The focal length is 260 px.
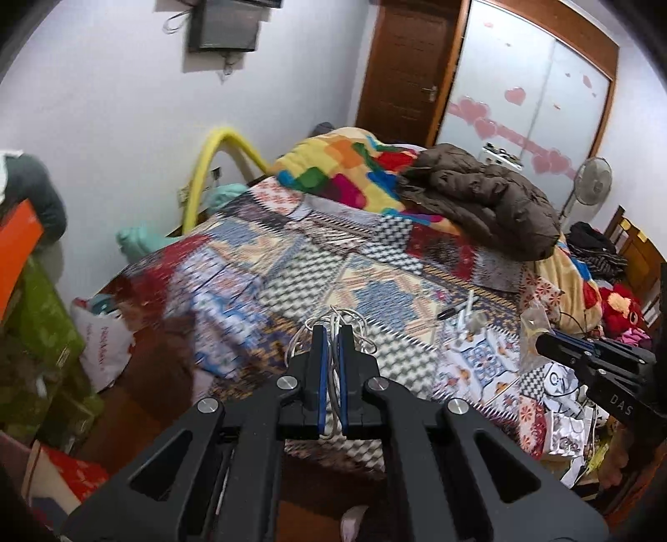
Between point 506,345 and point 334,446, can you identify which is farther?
point 506,345

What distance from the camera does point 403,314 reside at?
18.81 inches

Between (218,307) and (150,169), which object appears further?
(150,169)

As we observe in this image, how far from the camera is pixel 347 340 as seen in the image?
0.104 metres

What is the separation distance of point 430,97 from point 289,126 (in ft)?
5.264

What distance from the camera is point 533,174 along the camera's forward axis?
1.655m

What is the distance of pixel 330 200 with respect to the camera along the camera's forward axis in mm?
780

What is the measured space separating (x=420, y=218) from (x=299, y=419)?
0.684 metres

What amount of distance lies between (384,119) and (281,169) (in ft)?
7.456

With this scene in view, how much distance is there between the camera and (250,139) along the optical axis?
1379mm

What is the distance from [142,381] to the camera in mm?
653

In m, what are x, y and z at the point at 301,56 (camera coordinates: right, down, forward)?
(-0.227, -1.502, 1.353)

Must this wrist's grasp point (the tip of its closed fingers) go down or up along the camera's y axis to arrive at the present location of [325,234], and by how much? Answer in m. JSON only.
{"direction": "up", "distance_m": 0.118}

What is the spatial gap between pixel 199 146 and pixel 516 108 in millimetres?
2336

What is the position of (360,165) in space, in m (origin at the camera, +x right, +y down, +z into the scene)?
(0.093, -0.357, 0.838)

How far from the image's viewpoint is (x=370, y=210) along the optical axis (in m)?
0.767

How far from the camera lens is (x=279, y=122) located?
1.565m

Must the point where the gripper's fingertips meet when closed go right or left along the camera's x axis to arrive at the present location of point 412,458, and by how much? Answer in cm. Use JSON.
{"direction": "right", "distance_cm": 1.9}

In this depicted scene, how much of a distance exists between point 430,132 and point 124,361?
254.3 centimetres

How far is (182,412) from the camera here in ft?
2.062

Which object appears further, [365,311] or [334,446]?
[365,311]

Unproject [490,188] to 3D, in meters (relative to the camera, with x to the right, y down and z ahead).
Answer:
(0.423, -0.215, 0.576)

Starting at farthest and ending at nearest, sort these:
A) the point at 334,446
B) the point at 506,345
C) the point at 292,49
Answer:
the point at 292,49 > the point at 506,345 > the point at 334,446

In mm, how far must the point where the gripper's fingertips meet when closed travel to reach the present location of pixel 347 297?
362

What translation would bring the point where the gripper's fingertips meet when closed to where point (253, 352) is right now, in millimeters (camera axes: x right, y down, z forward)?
(-127, 99, 248)

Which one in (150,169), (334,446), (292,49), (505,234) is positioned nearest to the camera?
(334,446)

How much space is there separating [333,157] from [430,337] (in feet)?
2.166
